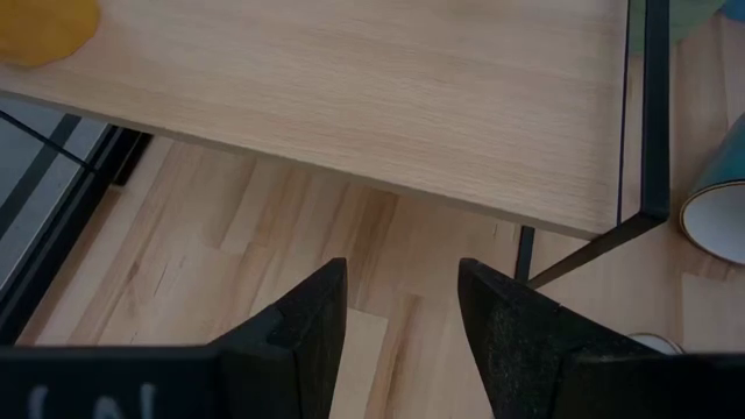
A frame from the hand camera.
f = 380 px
Looking down the gripper's axis, the fingertips are behind the ribbed teal ceramic mug at 712,211 by 19 centimeters.
In the end effector frame, the vertical misalignment between the approach axis and the orange mug at 48,27 is 8 centimeters up.
The horizontal offset in the image from the tool tip to the orange mug at 48,27 is 20 centimeters left.
Projected onto the approach axis, the distance from the fingertips to the orange mug at 48,27 comes to 15 centimeters.
